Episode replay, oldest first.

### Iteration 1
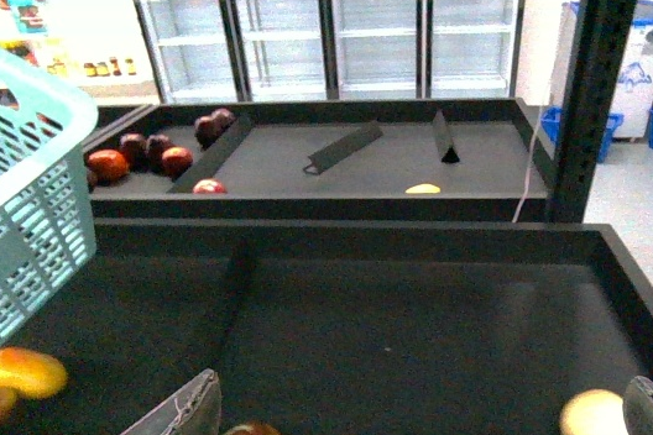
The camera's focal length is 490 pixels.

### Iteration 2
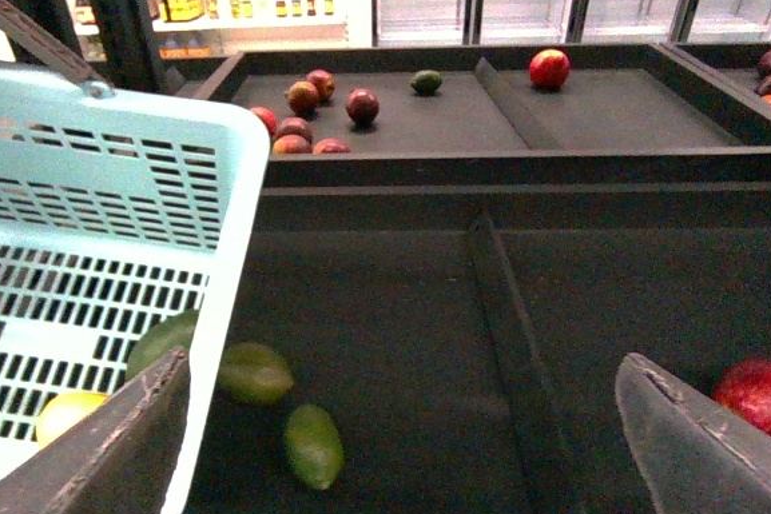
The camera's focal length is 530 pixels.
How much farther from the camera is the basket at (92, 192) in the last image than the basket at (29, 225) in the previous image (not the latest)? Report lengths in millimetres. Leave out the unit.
83
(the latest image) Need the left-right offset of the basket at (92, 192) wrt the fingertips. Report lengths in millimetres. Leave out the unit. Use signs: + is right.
-240
